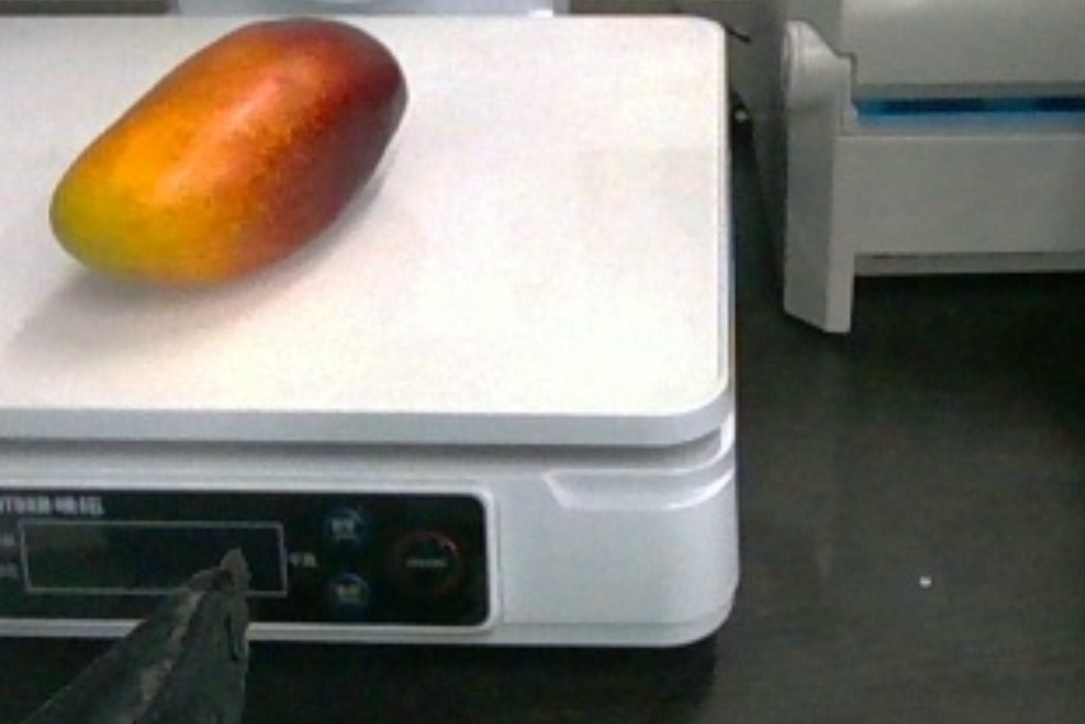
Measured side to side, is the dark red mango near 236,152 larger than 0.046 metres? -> yes
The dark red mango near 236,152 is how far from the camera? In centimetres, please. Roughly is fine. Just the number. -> 37
